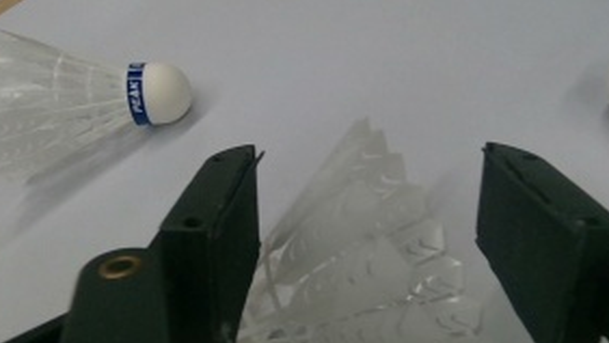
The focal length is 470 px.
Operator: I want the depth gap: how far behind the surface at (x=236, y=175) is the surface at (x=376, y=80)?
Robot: The surface at (x=376, y=80) sits 9.7 cm further back.
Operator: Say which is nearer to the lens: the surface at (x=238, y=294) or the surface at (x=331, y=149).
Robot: Looks like the surface at (x=238, y=294).
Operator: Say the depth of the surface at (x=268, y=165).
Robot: Around 17.5 cm.
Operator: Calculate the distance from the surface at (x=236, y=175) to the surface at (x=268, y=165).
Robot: Straight line: 8.8 cm.
